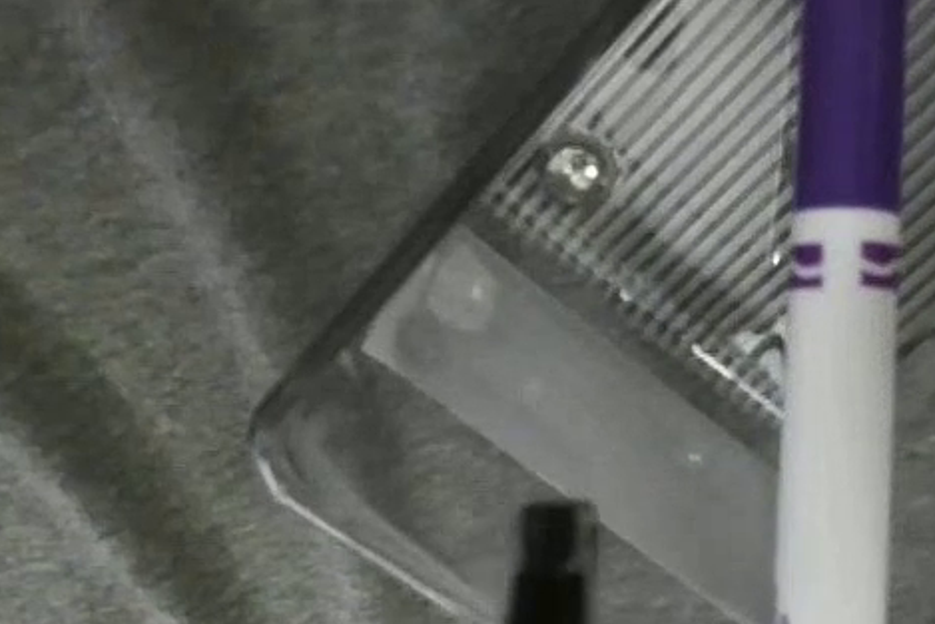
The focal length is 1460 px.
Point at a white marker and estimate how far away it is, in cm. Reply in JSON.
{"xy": [842, 367], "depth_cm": 19.2}
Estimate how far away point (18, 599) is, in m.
0.30
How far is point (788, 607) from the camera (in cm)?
19.4
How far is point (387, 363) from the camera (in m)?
0.26
